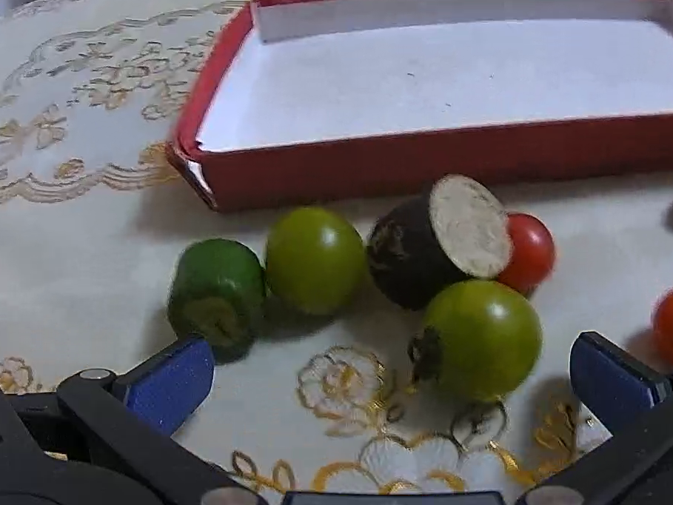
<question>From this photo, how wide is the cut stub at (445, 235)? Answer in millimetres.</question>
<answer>approximately 28 mm</answer>
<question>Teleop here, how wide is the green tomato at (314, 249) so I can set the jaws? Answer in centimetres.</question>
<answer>approximately 3.2 cm</answer>
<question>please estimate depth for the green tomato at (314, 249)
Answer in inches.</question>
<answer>approximately 6.6 in</answer>
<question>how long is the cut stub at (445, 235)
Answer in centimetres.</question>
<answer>approximately 4.5 cm</answer>
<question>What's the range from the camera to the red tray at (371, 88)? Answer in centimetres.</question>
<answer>approximately 30.2 cm</answer>
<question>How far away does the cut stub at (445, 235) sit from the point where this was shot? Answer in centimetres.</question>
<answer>approximately 15.4 cm</answer>
